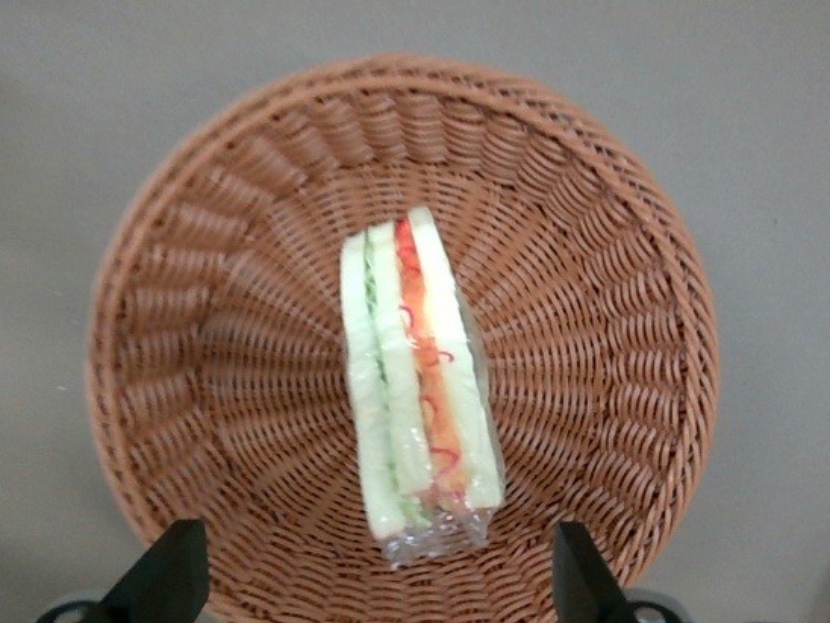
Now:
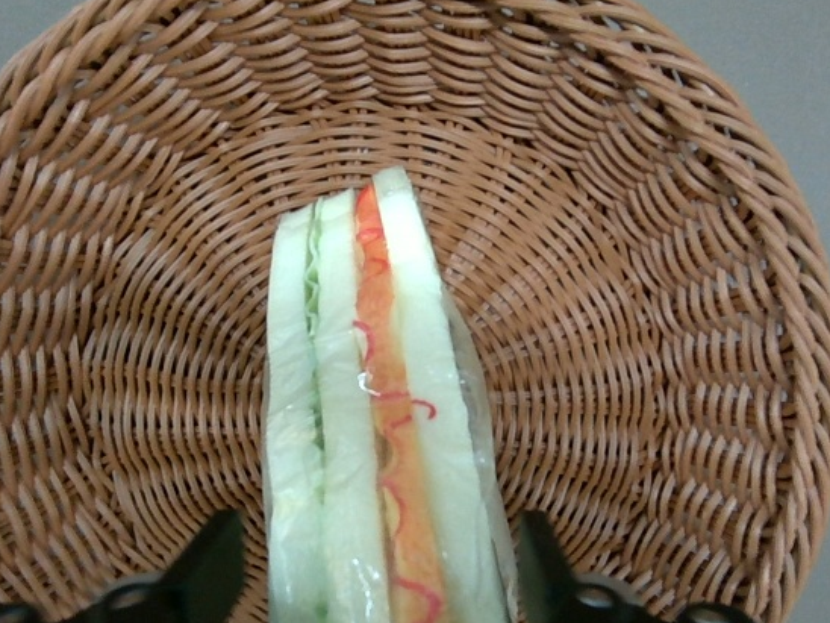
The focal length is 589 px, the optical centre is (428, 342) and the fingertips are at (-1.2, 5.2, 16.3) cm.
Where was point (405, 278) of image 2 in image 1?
[431, 279]
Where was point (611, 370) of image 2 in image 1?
[571, 344]
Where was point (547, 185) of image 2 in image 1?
[525, 216]
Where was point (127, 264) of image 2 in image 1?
[233, 273]
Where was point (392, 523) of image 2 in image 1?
[429, 420]
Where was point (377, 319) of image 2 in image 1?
[415, 304]
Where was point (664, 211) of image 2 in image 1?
[602, 234]
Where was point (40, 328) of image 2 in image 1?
[176, 317]
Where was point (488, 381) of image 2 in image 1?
[486, 350]
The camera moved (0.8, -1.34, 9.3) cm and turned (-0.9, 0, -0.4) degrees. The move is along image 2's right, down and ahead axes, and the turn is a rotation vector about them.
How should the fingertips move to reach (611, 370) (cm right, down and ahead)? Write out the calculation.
In image 1: (571, 344)
Lens distortion: small
Corrected for the turn = (571, 344) rotated by (0.9, 0, 0.4) degrees = (571, 336)
Parallax in x = 571 - 611 = -40 px
Pixels from centre = 571 - 428 = 143 px
Depth = (focal length * move right - pixels from centre * move ahead) / parallax = (589 * 0.8 - 143 * 9.3) / (-40) = (471.2 - 1329.9) / (-40) = -858.7 / (-40) = 21.5 cm
Right of the camera = (x - centre x) * depth / focal length = (611 - 428) * 21.5 / 589 = 6.7 cm
Down from the camera = (y - centre y) * depth / focal length = (370 - 342) * 21.5 / 589 = 1.0 cm
Offset = (right, down, depth) - fingertips = (6.7, 1.0, 21.5) - (-1.2, 5.2, 16.3) = (7.9, -4.2, 5.2) cm
Between the fingers? no
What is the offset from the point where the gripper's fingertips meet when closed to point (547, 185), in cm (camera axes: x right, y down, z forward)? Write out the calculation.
In image 1: (525, 216)
Lens distortion: small
Corrected for the turn = (525, 216) rotated by (0.9, 0, 0.4) degrees = (526, 207)
Parallax in y = 207 - 185 = 22 px
Pixels from centre = 207 - 342 = -135 px
Depth = (focal length * move down - pixels from centre * move ahead) / parallax = (589 * (-1.34) - (-135) * 9.3) / 22 = (-789.26 - (-1255.5)) / 22 = 466.24 / 22 = 21.2 cm
Right of the camera = (x - centre x) * depth / focal length = (547 - 428) * 21.2 / 589 = 4.3 cm
Down from the camera = (y - centre y) * depth / focal length = (185 - 342) * 21.2 / 589 = -5.7 cm
Offset = (right, down, depth) - fingertips = (4.3, -5.7, 21.2) - (-1.2, 5.2, 16.3) = (5.5, -10.9, 4.9) cm
Between the fingers? no
